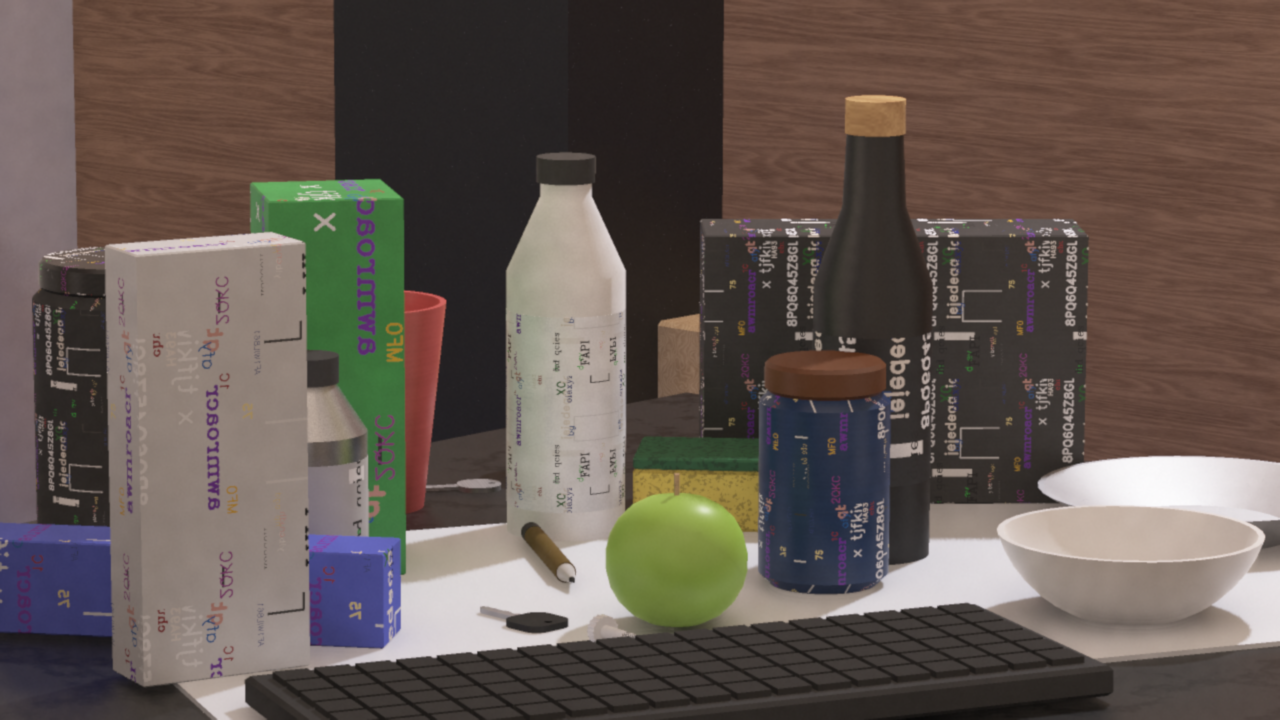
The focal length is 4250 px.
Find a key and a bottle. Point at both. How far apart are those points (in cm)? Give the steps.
Key: pixel (470, 486), depth ≈ 231.1 cm
Bottle: pixel (884, 304), depth ≈ 210.2 cm
Offset in the image plane ≈ 23.4 cm
Depth offset = 231.1 − 210.2 = 20.9 cm
Distance = √(offset in the image plane² + depth offset²) = √(23.4² + 20.9²) = 31.4 cm
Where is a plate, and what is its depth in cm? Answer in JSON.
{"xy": [1176, 487], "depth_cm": 226.4}
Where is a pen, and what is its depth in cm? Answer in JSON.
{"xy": [548, 552], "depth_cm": 211.1}
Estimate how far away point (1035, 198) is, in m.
4.964
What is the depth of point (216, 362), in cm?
187.5
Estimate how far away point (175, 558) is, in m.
1.879
